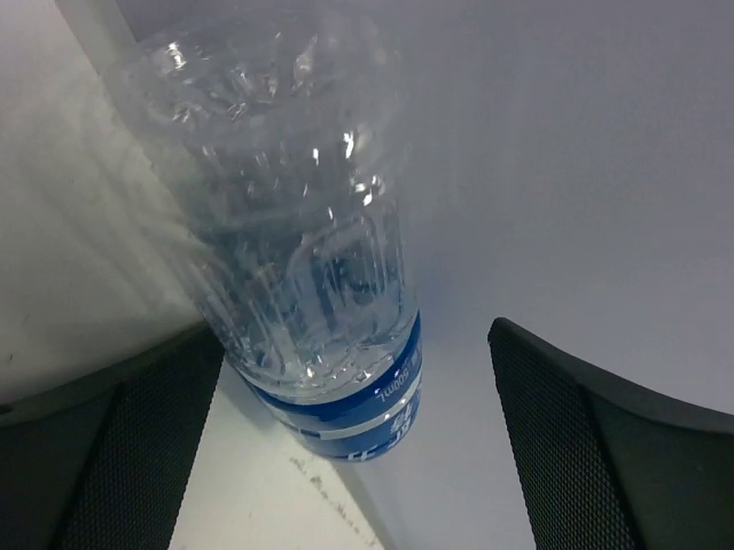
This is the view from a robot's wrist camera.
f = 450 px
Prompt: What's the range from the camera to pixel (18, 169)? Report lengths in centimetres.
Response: 7.9 centimetres

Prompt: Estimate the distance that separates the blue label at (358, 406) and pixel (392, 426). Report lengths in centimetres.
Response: 2.6 centimetres

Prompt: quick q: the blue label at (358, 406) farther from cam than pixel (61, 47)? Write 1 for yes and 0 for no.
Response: 1

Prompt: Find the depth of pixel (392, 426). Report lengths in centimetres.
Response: 16.0 centimetres

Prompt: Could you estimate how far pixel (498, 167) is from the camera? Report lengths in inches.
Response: 5.0 inches

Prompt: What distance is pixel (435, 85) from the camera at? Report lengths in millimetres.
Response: 114 millimetres

